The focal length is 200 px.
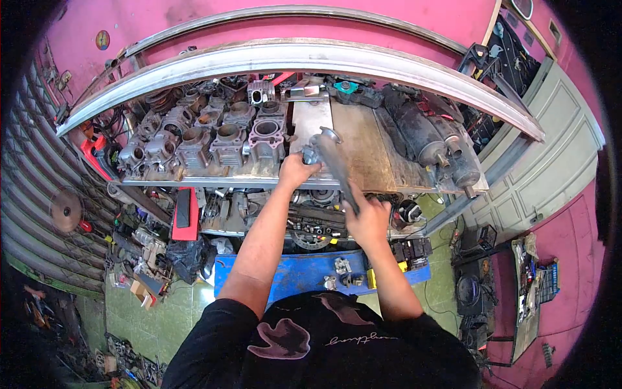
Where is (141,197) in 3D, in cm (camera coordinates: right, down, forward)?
(-85.0, 0.9, 77.6)

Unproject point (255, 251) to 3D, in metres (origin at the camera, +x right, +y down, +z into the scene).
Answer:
(-0.101, 0.113, 0.385)

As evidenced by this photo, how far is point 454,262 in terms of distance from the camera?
1.320m

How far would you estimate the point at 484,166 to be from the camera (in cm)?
119.9

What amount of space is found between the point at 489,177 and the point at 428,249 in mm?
530

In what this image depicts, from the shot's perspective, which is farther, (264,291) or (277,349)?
(264,291)

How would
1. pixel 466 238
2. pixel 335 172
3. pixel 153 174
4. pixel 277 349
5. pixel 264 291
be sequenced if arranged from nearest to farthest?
pixel 277 349, pixel 264 291, pixel 335 172, pixel 153 174, pixel 466 238

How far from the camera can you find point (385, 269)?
37.2 cm

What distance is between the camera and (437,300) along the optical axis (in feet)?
4.023

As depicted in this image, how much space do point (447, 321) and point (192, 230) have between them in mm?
2004

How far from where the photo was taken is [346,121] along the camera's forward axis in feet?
2.281

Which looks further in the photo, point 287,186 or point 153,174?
point 153,174

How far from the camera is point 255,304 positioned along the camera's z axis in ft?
1.034

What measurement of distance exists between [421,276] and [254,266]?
102.0 centimetres

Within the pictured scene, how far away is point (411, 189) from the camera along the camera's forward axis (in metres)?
0.563

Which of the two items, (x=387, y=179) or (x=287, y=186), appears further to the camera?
(x=387, y=179)

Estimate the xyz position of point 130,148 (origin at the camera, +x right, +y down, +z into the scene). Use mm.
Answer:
(-629, -167, 495)

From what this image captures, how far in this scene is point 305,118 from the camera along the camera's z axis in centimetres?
69.4

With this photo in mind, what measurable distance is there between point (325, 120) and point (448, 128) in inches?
17.54

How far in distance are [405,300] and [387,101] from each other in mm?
683

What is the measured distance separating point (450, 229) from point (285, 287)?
159.0 cm

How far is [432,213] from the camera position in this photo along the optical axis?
1569 mm

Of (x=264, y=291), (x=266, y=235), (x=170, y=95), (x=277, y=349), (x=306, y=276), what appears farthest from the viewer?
(x=306, y=276)
